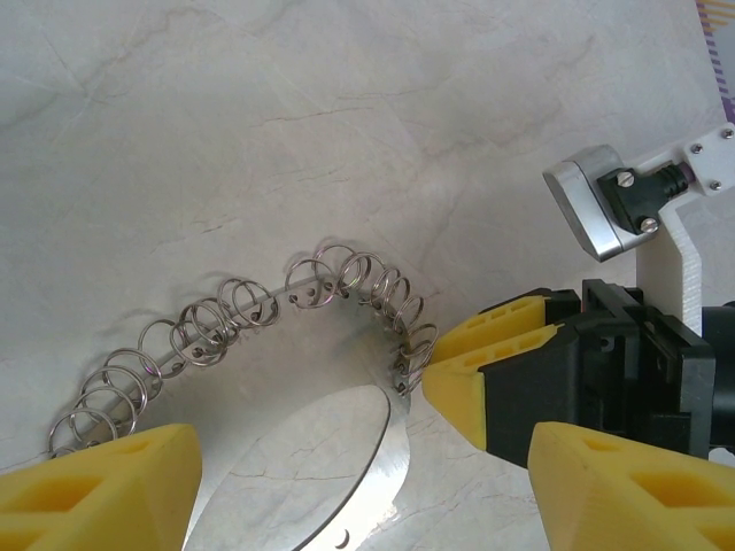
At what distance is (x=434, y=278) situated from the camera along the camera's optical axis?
255 millimetres

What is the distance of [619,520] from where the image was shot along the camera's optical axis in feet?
0.21

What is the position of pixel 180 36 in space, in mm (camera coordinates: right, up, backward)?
(-82, 109, -203)

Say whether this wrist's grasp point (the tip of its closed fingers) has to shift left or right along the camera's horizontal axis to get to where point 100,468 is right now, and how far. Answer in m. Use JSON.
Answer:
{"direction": "left", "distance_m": 0.043}

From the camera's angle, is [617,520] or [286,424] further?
[286,424]

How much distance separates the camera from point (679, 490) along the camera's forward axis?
0.07 meters

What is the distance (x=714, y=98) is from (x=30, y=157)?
0.64 meters

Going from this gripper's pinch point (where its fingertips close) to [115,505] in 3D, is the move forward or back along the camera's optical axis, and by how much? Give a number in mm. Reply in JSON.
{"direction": "back", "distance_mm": 29}

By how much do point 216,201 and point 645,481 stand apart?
0.18 metres

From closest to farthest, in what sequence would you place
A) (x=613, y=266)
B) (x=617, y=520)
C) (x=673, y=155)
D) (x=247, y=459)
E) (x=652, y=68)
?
1. (x=617, y=520)
2. (x=673, y=155)
3. (x=247, y=459)
4. (x=613, y=266)
5. (x=652, y=68)

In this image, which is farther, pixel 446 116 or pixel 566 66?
pixel 566 66

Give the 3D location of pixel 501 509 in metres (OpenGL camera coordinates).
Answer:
(0.079, -0.131, -0.252)

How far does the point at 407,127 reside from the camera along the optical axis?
26.2 centimetres

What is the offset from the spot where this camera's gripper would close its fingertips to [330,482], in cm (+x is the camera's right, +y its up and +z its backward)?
(-1.5, -5.9, -11.2)

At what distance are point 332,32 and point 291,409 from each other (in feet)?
0.65

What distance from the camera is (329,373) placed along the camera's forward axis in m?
0.21

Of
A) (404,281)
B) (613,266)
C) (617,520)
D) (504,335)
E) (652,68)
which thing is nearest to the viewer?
(617,520)

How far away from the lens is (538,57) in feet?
1.12

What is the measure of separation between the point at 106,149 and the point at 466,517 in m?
0.25

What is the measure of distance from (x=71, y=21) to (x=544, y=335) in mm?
227

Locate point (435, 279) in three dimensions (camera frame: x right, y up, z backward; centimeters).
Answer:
(4.2, -0.1, -25.5)

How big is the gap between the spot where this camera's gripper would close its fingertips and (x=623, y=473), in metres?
0.05

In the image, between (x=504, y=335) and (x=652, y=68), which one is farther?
(x=652, y=68)

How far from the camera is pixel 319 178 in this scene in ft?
0.75

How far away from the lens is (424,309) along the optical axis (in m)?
0.25

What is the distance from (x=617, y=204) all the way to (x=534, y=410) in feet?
0.26

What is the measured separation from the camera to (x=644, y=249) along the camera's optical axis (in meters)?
0.17
